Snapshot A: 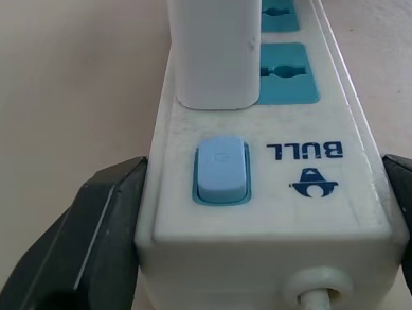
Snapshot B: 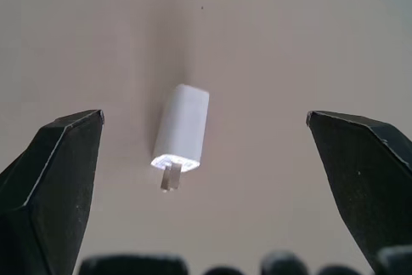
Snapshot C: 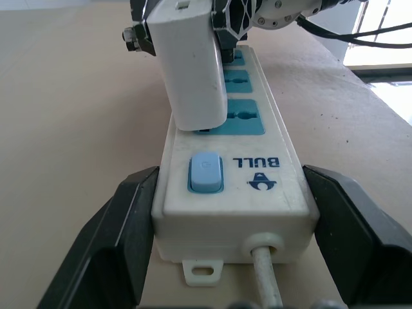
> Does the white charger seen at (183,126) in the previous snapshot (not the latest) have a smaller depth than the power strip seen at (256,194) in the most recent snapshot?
no
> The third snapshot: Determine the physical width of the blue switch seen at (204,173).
12mm
